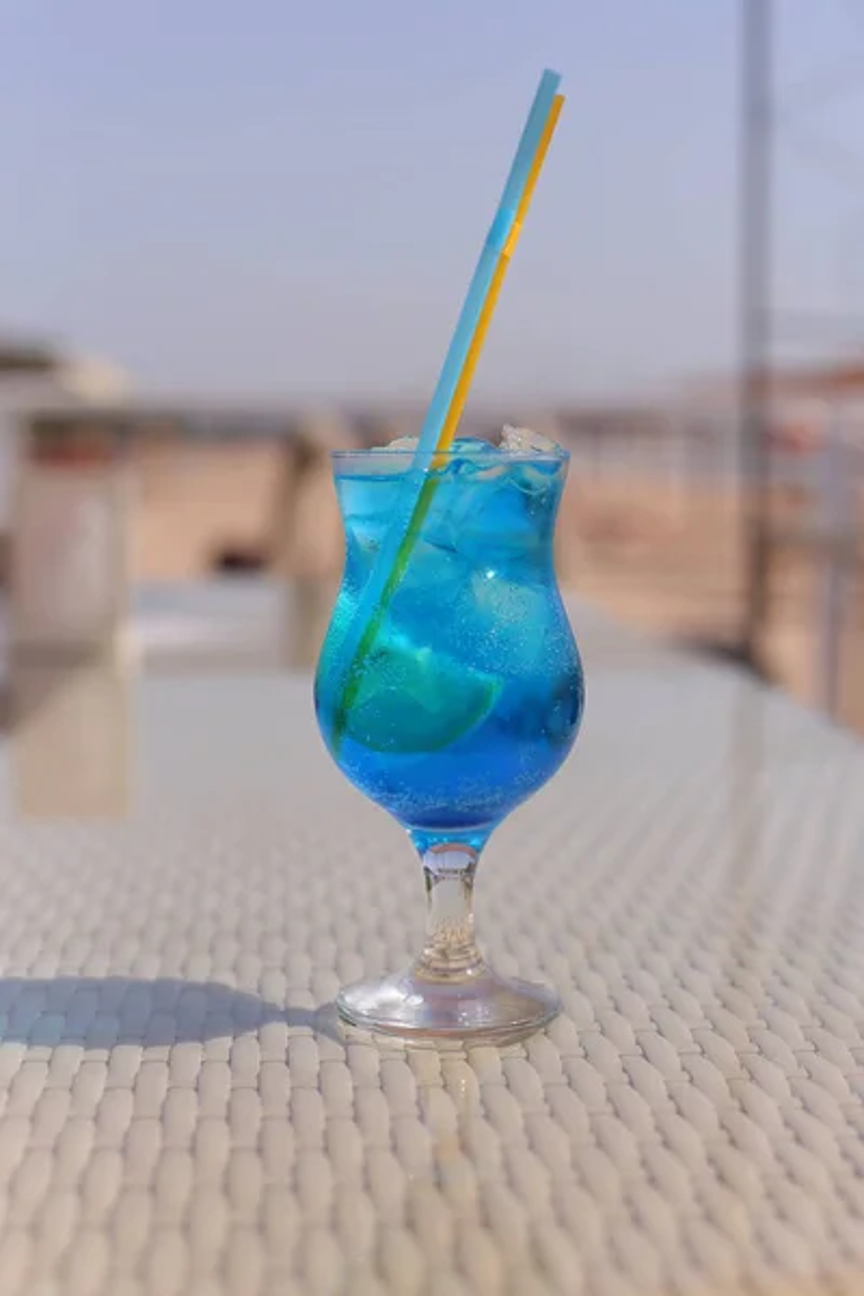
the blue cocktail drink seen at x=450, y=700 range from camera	77.3 centimetres
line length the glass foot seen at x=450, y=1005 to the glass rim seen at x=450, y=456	17.3 centimetres
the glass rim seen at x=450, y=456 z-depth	77.3 centimetres
